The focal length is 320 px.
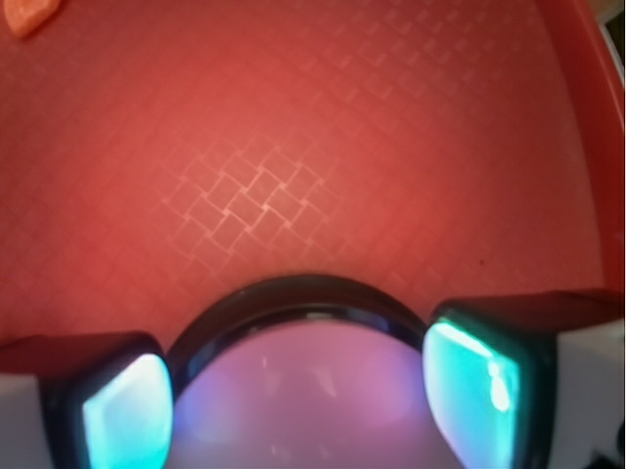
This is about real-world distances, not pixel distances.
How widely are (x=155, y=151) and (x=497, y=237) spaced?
0.11 metres

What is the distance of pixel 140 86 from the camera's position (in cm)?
9.3

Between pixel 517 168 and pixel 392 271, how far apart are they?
2.19 inches

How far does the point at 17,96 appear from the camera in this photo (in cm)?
9.0

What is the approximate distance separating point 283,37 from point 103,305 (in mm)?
97

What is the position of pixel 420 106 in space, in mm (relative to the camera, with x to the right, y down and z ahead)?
(39, -42, 100)

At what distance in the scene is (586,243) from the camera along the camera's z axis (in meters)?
0.11

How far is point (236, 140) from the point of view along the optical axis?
9.5 cm

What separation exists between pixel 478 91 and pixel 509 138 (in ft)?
0.06

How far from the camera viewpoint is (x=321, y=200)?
98 mm

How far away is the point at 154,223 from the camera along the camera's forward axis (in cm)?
9.3

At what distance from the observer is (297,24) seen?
97 mm

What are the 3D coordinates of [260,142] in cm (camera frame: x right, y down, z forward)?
(-1.1, -2.9, 9.6)

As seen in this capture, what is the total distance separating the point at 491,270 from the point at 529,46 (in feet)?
0.26

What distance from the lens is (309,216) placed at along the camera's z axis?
9.8 centimetres

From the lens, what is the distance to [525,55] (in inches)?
4.10

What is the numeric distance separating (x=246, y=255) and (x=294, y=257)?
0.56 inches

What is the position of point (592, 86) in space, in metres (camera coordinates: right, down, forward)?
(0.105, -0.055, 0.102)
